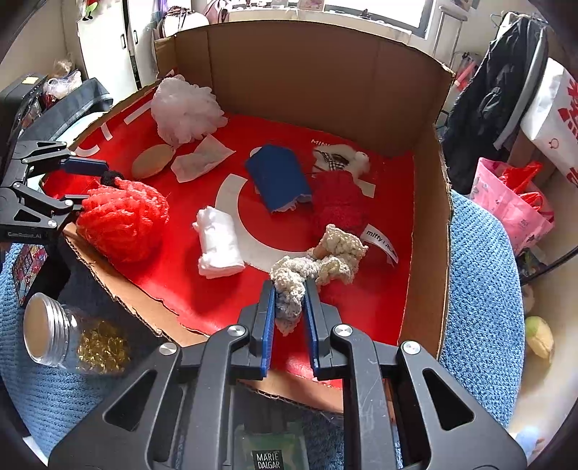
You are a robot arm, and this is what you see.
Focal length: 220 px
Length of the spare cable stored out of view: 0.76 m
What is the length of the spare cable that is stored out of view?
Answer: The spare cable is 0.76 m long.
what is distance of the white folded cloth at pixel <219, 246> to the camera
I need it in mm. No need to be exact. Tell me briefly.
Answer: Close to 143 mm.
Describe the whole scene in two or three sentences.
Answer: A cardboard box with a red bottom holds an assortment of small items, including crumpled white, red and blue pieces. Black gripper jaws reach in from the bottom edge towards a bunched cream and grey item, and another black mechanical arm is at the left. Around the box are a blue textured cloth, a jar with a metallic lid, a pink bag and a dark garment.
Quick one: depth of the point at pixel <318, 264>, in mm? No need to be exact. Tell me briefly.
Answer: Maybe 133 mm.
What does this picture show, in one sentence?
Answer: It shows a black gripper reaching into an open cardboard box with a red bottom and various small, mostly crumpled items scattered inside.
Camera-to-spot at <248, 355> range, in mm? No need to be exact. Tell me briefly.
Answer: The depth is 71 mm.
